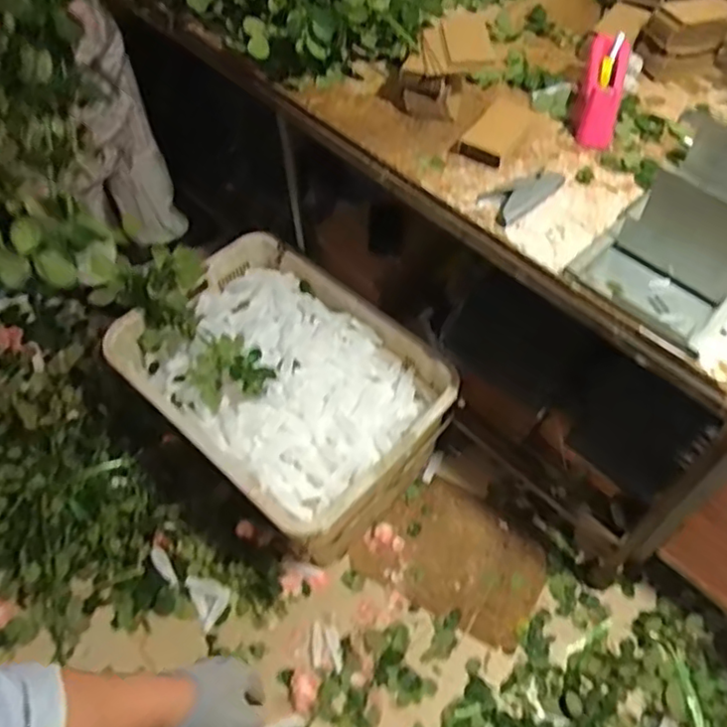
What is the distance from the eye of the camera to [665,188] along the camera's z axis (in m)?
0.852

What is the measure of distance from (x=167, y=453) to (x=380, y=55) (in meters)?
0.996

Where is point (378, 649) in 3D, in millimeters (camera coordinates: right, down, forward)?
(38, 603, 1405)

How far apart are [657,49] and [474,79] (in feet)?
1.286

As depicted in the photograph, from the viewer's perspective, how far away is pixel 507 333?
1284 mm

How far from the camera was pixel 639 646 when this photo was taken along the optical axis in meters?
1.360

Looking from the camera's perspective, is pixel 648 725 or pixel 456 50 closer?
pixel 456 50

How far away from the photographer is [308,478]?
1.292 metres

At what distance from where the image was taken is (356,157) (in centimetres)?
109.7

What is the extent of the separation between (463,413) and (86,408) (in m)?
0.875

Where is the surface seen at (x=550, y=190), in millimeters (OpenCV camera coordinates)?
(306, -284, 1003)

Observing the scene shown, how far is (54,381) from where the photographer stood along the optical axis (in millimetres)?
1579

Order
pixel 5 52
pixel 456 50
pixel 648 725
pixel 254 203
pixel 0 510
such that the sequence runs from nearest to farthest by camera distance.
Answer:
pixel 5 52, pixel 456 50, pixel 648 725, pixel 0 510, pixel 254 203

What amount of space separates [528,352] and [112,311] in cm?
91.4

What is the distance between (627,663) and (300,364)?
928mm

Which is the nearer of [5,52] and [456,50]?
[5,52]

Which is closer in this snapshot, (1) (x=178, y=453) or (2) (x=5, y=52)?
(2) (x=5, y=52)

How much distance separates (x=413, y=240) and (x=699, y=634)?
1076mm

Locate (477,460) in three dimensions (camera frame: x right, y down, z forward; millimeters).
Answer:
(281, 235, 1562)

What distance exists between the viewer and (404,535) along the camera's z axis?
151.5 centimetres

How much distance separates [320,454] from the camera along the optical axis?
1.326 metres

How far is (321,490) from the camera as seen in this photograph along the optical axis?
1286mm

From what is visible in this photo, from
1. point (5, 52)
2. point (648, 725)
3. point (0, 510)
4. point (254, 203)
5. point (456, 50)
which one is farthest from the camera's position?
point (254, 203)
